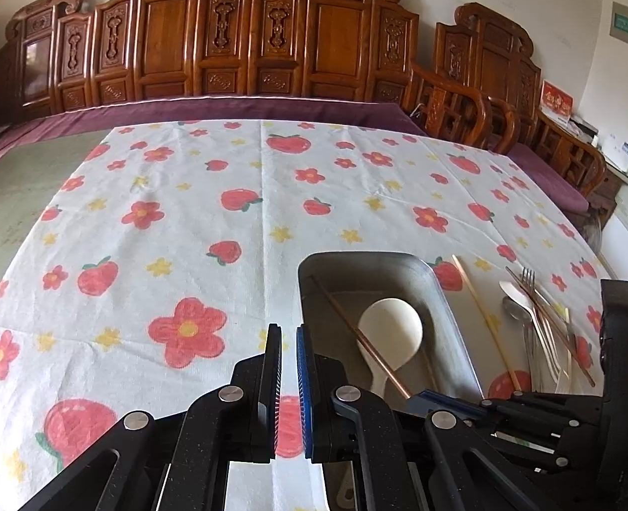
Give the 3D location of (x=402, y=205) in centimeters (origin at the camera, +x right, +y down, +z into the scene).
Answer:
(12.7, -7.1, 42.3)

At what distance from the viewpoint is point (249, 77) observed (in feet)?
3.457

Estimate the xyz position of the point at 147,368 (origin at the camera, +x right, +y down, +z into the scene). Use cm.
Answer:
(-13.2, 9.2, 20.9)

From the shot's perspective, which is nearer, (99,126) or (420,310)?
(420,310)

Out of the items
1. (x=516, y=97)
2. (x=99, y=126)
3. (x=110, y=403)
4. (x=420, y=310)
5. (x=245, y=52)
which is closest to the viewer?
(x=110, y=403)

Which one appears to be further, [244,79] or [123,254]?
[244,79]

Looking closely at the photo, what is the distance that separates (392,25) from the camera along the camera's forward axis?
995mm

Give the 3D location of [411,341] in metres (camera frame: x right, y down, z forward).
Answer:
(0.082, 0.071, 0.240)

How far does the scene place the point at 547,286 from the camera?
0.351 meters

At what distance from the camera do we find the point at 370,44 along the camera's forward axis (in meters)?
1.032

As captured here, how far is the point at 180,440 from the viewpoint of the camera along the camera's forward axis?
0.058m

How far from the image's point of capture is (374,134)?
609mm

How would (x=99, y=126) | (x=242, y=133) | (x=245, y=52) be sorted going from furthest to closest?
(x=245, y=52) → (x=99, y=126) → (x=242, y=133)

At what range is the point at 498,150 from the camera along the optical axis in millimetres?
807

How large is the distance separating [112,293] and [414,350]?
28.2 centimetres

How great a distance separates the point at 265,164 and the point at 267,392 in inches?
16.33

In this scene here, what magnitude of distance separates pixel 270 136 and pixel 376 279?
1.228ft

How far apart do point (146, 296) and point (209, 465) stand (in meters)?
0.246

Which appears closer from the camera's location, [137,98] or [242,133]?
[242,133]

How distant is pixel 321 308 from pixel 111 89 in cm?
132.7

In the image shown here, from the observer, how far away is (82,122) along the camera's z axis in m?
0.821

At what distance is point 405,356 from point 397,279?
7.6 cm

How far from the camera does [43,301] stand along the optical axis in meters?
0.223
